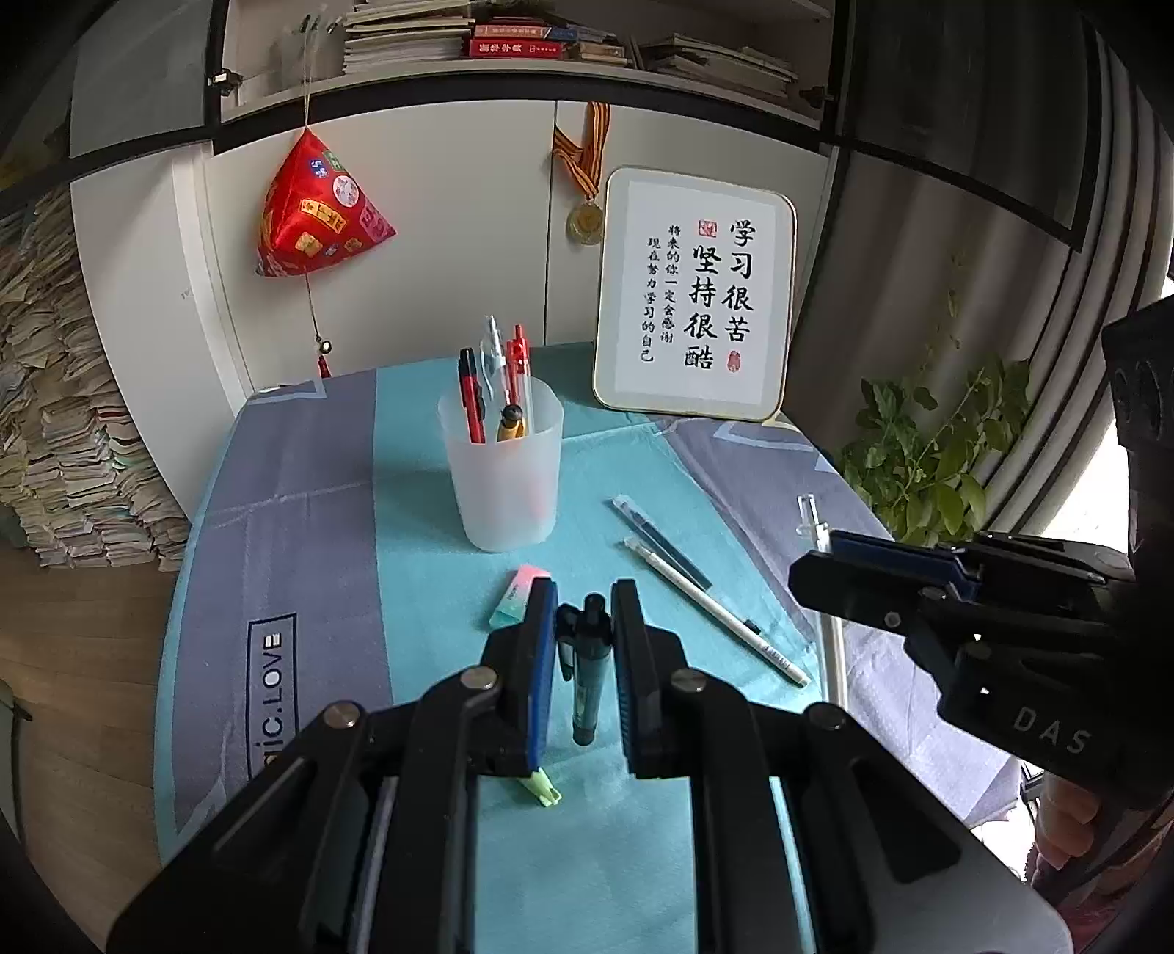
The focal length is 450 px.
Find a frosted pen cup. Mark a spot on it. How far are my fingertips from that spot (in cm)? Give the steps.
Where the fingertips would meet: pixel (589, 596), depth ≈ 13.1 cm
Frosted pen cup: pixel (503, 481), depth ≈ 25.3 cm
Forward = object depth − fingertip depth = 25.3 − 13.1 = 12.2 cm
Right of the fingertips ≈ -4.9 cm
Down from the fingertips ≈ -3.4 cm
Distance = √(forward² + right² + down²) = √(12.2² + (-4.9)² + (-3.4)²) = 13.6 cm
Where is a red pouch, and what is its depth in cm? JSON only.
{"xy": [320, 220], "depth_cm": 37.8}
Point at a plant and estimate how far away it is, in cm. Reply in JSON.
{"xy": [915, 481], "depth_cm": 51.7}
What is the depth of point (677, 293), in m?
0.386
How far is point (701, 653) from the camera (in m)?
0.249
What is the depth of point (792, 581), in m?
0.130
